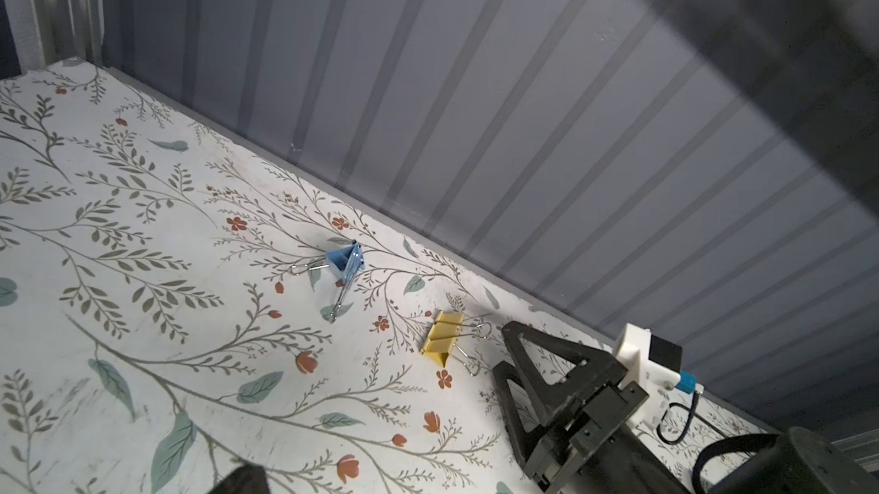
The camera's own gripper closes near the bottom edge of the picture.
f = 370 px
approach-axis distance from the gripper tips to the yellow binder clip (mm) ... 217
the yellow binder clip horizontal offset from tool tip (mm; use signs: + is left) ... -13
